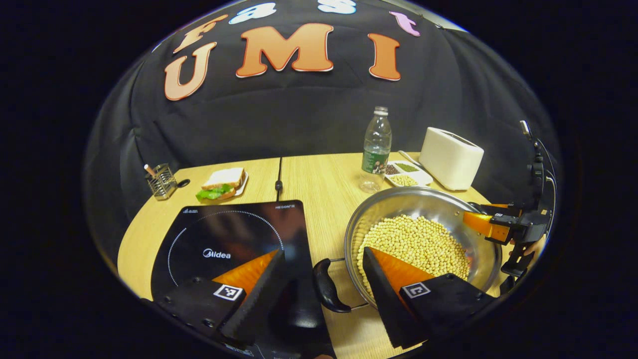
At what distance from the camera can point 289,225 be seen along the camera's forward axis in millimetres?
242

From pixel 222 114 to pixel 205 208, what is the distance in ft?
1.50

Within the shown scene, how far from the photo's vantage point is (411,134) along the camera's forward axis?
0.67 metres

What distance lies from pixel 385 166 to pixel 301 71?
0.47 m

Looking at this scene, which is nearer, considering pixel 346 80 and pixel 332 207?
pixel 332 207

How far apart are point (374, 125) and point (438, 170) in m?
0.29

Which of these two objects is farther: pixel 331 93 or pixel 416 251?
pixel 331 93

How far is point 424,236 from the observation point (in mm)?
232

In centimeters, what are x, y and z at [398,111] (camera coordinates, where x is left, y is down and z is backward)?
(-35.6, -34.6, -57.8)

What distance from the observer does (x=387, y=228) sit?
0.26 m

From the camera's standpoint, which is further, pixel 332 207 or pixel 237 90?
pixel 237 90

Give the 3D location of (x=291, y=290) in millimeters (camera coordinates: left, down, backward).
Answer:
(30, 141, -139)

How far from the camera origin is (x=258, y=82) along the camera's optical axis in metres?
0.45

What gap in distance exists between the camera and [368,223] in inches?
9.75

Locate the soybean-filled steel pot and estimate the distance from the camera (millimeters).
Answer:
[398,199], 271 millimeters

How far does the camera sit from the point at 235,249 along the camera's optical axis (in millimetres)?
189

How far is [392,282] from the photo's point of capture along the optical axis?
0.08m

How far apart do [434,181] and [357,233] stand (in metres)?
0.39

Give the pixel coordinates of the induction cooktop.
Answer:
[229, 234]
